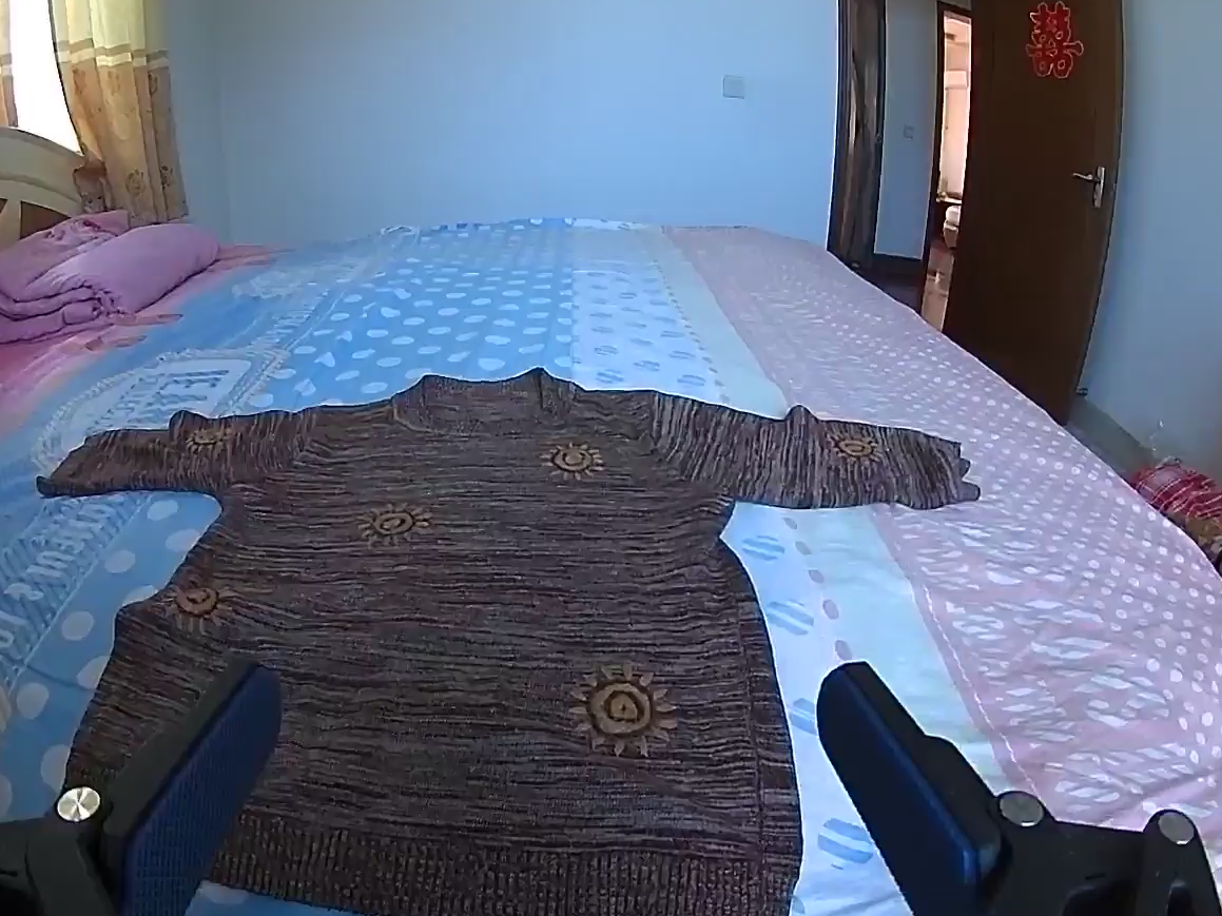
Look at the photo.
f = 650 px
1. what is distance between the brown striped knitted garment located at (489, 588) and the small golden sun-shaped motif located at (624, 712)
Measure in m. Use a full sentence.
The estimated distance from the small golden sun-shaped motif located at (624, 712) to the brown striped knitted garment located at (489, 588) is 0.124 meters.
2. Would a ruler show the small golden sun-shaped motif located at (624, 712) as wider than 0.024 meters?
yes
